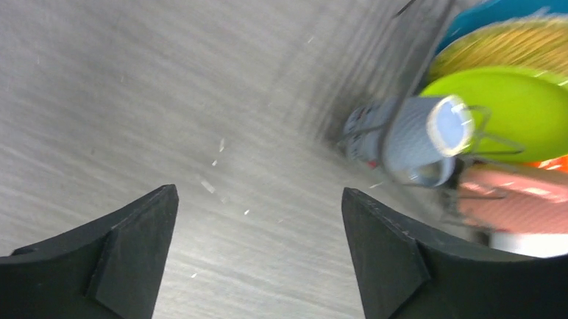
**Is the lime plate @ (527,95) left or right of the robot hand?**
right

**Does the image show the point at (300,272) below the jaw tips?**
yes

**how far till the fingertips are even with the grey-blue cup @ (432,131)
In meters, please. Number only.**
0.084

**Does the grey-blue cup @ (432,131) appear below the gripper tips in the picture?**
no

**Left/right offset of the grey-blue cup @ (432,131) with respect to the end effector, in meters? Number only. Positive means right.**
0.129

